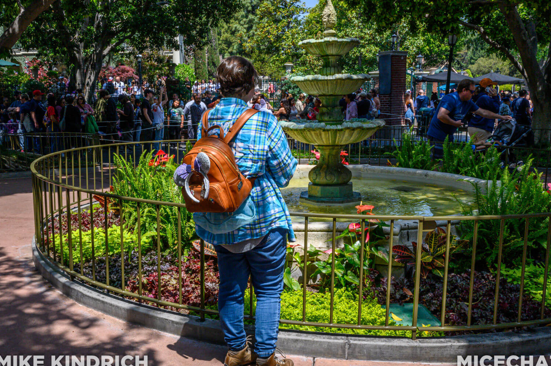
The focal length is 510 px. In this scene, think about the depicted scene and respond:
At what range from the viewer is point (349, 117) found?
15.7m

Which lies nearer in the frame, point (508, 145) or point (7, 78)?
point (508, 145)

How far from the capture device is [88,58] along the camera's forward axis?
18.7m

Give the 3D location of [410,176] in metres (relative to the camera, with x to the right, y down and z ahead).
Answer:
(2.31, -0.10, 8.76)

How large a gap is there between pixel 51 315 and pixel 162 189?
2.28 meters

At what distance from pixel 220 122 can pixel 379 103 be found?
16.9m

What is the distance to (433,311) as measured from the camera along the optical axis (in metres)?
4.33

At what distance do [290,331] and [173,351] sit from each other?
0.88 m

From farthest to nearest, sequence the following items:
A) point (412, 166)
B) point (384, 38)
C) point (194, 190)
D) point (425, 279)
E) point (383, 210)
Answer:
point (384, 38), point (412, 166), point (383, 210), point (425, 279), point (194, 190)

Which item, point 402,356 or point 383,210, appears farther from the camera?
point 383,210

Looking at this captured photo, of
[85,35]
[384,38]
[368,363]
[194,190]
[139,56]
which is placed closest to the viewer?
[194,190]

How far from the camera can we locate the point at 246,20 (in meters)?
69.9

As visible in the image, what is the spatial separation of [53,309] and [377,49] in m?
34.3

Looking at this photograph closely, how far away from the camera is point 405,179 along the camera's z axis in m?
8.80

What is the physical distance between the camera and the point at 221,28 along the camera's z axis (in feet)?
244

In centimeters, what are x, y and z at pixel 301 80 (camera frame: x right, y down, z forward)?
(33, -129, 647)

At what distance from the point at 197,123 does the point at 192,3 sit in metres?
5.54

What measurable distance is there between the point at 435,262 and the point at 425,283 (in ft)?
0.71

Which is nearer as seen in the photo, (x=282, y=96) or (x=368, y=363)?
(x=368, y=363)

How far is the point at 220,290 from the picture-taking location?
11.3 ft

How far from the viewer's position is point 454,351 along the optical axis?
362 centimetres

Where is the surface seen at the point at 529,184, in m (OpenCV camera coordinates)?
(2.80, 0.01, 5.63)

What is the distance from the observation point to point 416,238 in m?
5.17
